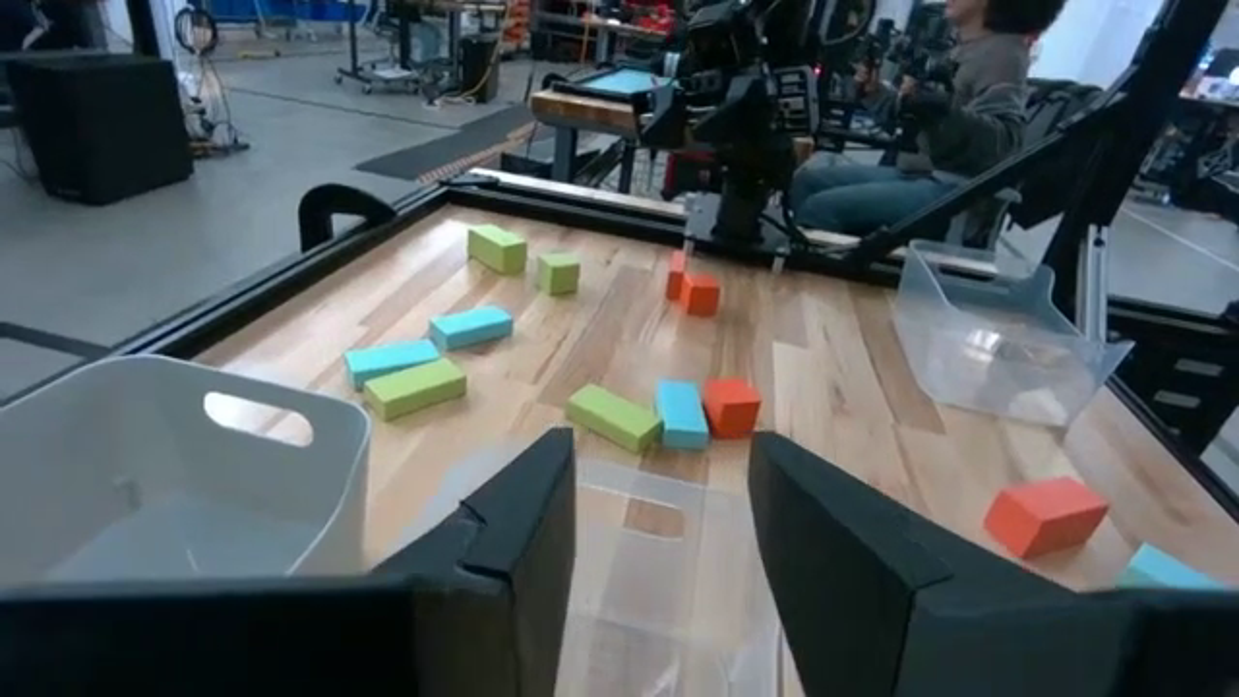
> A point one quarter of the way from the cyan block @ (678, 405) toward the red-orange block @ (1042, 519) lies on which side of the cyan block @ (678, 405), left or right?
right
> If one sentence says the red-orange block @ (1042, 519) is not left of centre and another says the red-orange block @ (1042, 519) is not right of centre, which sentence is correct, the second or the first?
the first
